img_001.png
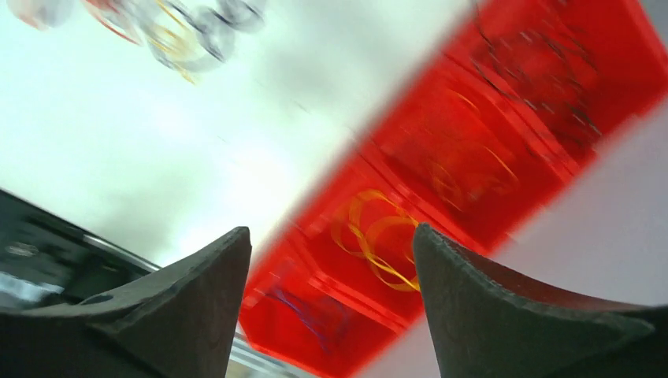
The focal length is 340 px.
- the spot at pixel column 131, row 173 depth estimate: 360 mm.
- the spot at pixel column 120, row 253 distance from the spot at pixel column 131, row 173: 107 mm.
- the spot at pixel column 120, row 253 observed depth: 400 mm.
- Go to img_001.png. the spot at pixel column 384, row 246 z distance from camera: 431 mm.
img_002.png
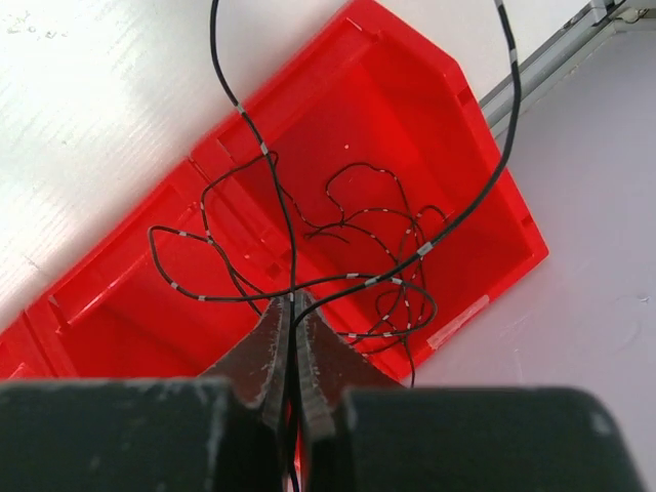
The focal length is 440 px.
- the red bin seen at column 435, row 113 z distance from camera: 236 mm.
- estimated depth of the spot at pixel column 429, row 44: 208 mm.
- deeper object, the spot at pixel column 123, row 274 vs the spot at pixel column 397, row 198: The spot at pixel column 397, row 198.
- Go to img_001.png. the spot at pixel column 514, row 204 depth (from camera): 369 mm.
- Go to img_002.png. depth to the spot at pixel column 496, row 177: 218 mm.
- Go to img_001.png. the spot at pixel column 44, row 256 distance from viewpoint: 383 mm.
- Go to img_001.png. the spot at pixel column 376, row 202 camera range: 400 mm.
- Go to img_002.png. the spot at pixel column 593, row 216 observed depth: 273 mm.
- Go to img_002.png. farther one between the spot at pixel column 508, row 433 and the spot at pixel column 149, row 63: The spot at pixel column 149, row 63.
